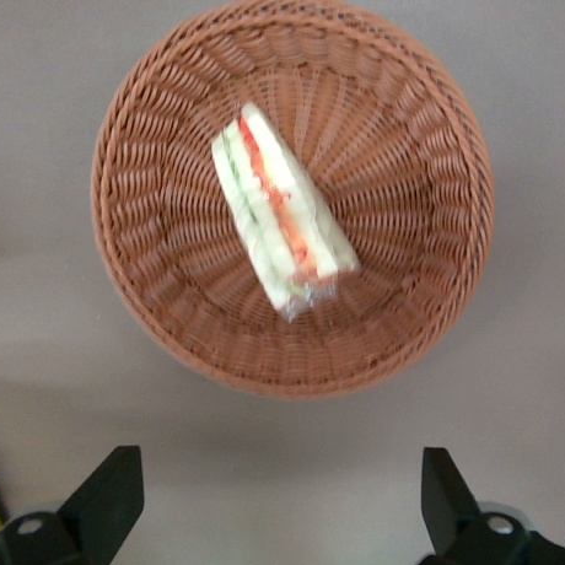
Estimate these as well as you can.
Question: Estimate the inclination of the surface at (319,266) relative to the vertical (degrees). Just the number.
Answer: 68

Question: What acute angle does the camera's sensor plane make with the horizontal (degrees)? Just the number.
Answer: 21

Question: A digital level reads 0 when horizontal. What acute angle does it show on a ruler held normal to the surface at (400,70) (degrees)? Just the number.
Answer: 25

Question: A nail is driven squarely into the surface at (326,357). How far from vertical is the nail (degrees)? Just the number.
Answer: 56

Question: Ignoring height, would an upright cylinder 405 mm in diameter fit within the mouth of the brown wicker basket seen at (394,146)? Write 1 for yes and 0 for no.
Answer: 0

